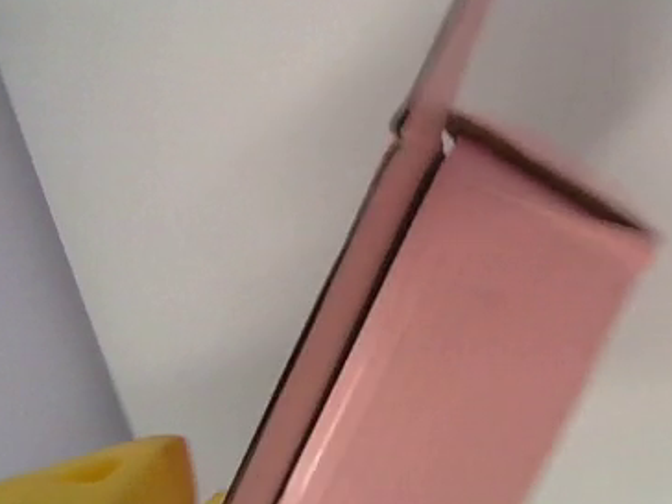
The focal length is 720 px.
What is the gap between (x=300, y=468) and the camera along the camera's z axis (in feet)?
0.404

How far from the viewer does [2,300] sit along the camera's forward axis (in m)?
0.802

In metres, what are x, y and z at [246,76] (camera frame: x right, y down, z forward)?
(-0.052, -0.103, 0.425)

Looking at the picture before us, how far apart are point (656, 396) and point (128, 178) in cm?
46.7

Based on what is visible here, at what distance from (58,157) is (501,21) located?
22.63 inches

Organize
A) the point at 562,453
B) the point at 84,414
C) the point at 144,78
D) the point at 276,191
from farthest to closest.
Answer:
1. the point at 84,414
2. the point at 144,78
3. the point at 276,191
4. the point at 562,453

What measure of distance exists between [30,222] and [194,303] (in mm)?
340

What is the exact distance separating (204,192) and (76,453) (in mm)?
421

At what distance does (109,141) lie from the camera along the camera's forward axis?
2.041ft

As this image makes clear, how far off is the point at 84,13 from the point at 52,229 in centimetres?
32.3

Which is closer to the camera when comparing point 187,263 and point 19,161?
point 187,263

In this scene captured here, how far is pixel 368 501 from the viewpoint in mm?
124

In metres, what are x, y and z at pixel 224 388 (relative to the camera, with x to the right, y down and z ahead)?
(-0.084, 0.104, 0.586)

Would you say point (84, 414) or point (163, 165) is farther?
point (84, 414)

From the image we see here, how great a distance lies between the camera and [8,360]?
794 millimetres

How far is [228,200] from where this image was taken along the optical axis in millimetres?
490

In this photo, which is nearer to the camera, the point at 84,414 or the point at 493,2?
the point at 493,2

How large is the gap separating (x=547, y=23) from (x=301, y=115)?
0.558 feet

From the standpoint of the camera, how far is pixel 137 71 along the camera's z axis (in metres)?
0.540

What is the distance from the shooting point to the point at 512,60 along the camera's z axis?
0.270m

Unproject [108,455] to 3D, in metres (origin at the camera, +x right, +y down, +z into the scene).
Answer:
(-0.026, 0.023, 0.090)

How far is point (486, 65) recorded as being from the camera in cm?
28.1

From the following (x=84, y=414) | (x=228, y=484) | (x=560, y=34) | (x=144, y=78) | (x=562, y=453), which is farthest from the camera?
(x=84, y=414)
